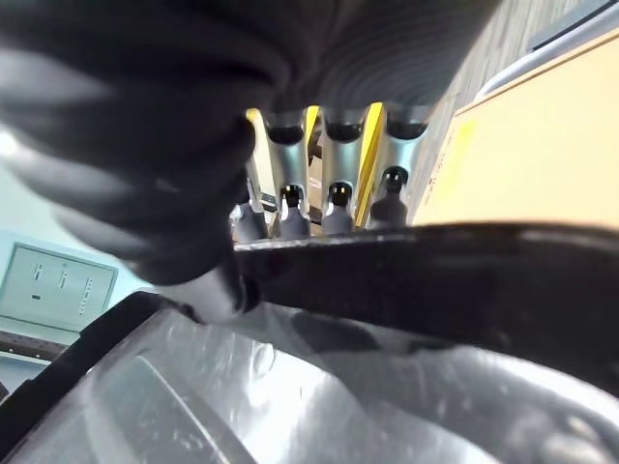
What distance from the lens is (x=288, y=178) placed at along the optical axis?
143 millimetres

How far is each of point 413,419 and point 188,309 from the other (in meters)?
0.071

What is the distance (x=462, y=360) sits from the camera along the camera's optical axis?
8.2 cm

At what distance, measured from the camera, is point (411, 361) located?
0.286 ft

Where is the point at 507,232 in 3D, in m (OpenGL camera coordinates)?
(0.061, 0.004, -0.087)

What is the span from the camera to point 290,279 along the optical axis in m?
0.107

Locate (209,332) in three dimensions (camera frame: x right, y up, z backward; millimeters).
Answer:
(-36, -36, -129)

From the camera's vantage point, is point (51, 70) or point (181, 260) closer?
point (51, 70)

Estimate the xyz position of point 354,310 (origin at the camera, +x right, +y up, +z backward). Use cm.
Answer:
(1.9, -2.0, -9.6)

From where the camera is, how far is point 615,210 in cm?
20.2

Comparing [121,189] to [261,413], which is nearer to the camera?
[121,189]

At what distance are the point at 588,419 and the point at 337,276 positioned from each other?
0.065 m

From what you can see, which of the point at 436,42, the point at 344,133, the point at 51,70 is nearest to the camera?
the point at 51,70

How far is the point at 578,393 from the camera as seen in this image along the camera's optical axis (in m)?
0.067

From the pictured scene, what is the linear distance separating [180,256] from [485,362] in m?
0.082

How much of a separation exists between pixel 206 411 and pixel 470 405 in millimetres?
84

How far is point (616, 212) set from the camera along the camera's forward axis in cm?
20.1

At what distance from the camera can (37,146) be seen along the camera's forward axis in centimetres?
5.4

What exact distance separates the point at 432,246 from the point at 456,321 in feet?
0.071

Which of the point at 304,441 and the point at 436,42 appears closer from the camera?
the point at 436,42

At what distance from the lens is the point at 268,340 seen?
4.44 inches

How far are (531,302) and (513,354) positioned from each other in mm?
14

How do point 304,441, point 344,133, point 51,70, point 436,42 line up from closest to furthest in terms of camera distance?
1. point 51,70
2. point 436,42
3. point 304,441
4. point 344,133
